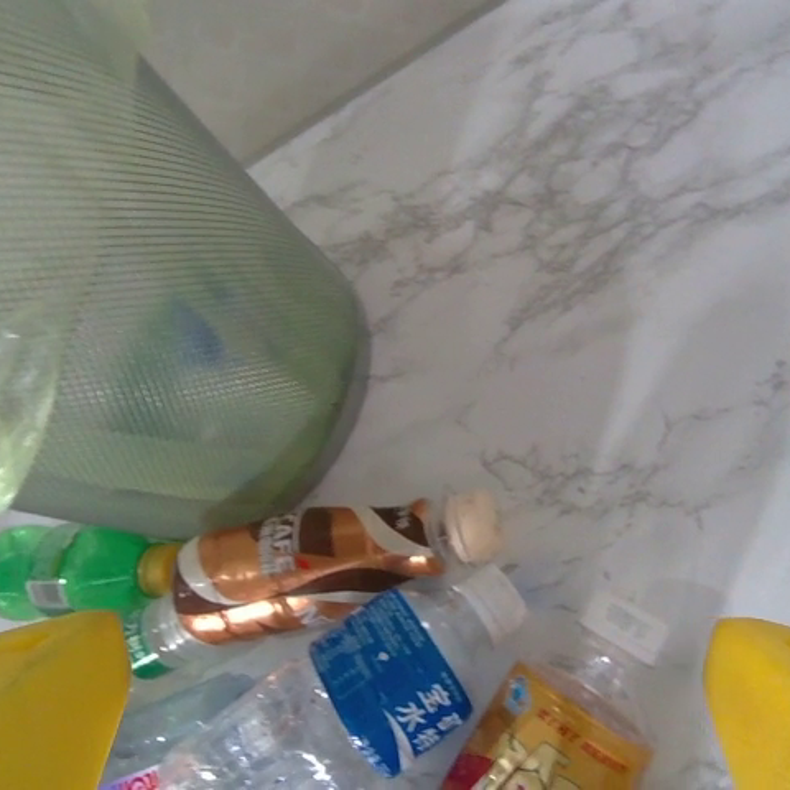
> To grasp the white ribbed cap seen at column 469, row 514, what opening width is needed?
2.5 cm
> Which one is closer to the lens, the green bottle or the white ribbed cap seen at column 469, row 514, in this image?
the white ribbed cap
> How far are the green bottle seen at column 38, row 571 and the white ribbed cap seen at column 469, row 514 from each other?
27.1 cm
